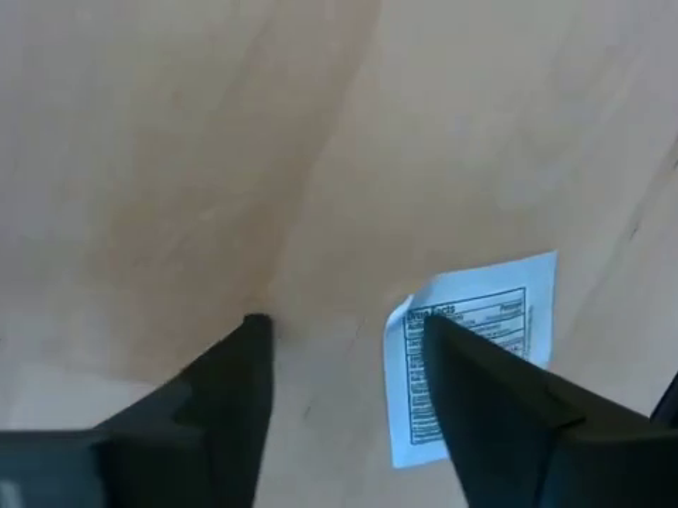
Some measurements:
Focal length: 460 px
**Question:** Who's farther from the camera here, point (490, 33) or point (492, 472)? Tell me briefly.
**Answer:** I think point (490, 33).

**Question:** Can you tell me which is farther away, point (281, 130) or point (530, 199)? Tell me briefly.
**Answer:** point (530, 199)

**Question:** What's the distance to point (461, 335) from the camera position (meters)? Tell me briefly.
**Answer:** 0.093 metres.

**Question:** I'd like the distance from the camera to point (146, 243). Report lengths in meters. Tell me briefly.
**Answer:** Around 0.092 metres.

